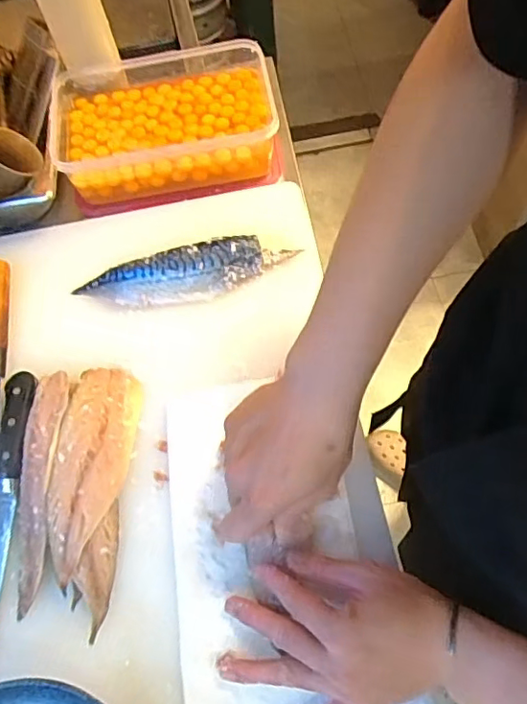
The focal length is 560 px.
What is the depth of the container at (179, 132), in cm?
67.0
